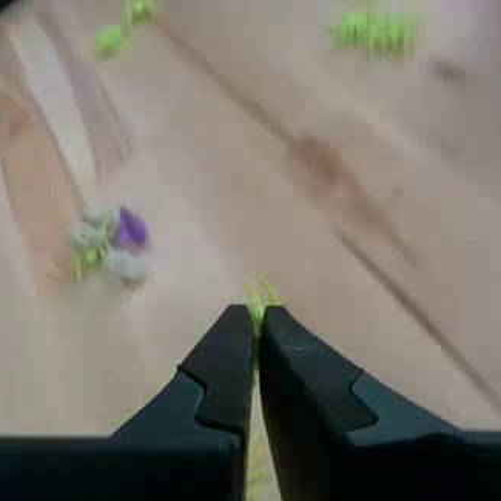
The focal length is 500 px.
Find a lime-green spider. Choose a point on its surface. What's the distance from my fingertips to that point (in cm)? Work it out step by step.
Where the fingertips would meet: at (264, 335), depth ~ 10.9 cm
Lime-green spider: at (114, 37), depth ~ 34.5 cm
Ahead = object depth - fingertip depth = 34.5 - 10.9 = 23.6 cm
Right of the fingertips ~ -8.0 cm
Down from the fingertips ~ -16.5 cm
Distance = sqrt(ahead**2 + right**2 + down**2) = sqrt(23.6**2 + (-8.0)**2 + (-16.5)**2) = 29.9 cm
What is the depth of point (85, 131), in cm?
30.5
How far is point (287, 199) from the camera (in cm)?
21.7
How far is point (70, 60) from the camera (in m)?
0.356
